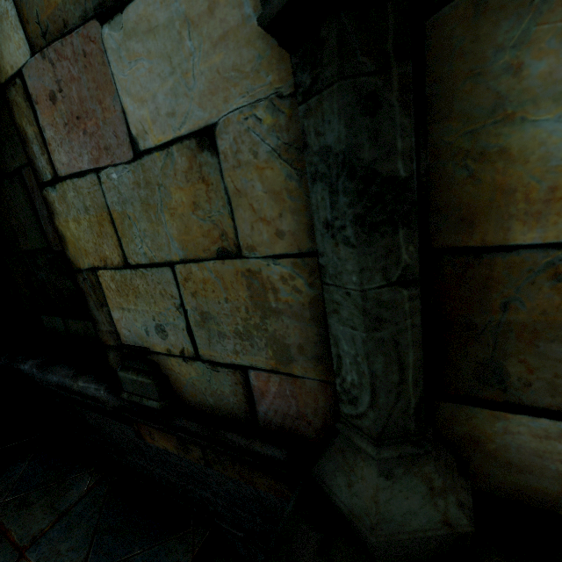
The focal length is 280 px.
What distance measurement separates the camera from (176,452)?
4.67 feet

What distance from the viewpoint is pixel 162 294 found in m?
1.06

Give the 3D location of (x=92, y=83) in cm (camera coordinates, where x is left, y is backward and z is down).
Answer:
(59, -88, -62)

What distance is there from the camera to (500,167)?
0.50 metres

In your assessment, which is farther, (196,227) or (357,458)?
(196,227)

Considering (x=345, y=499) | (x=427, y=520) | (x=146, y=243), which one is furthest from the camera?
(x=146, y=243)

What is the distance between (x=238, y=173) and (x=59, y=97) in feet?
2.55

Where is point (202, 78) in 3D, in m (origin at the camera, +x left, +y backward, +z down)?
(0.20, -0.70, -0.51)

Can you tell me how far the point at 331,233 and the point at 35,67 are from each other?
4.05ft

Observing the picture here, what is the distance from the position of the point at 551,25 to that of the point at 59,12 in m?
1.23

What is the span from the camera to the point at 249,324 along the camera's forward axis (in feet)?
2.96

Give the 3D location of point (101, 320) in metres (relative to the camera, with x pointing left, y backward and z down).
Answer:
(0.86, -1.35, 0.19)

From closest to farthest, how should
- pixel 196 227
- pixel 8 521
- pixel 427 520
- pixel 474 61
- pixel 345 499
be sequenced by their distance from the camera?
pixel 474 61 → pixel 427 520 → pixel 345 499 → pixel 196 227 → pixel 8 521

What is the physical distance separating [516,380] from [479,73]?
0.60m

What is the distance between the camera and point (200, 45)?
68cm

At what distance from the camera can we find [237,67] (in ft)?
2.15

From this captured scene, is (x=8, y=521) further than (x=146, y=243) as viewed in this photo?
Yes

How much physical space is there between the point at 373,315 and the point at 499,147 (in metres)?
0.36

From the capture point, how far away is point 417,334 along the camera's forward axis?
21.4 inches

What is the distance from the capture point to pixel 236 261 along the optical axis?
0.84 m

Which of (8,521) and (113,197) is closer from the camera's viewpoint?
(113,197)

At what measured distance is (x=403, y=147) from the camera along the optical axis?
45 centimetres

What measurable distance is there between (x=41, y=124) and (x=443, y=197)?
4.59 feet
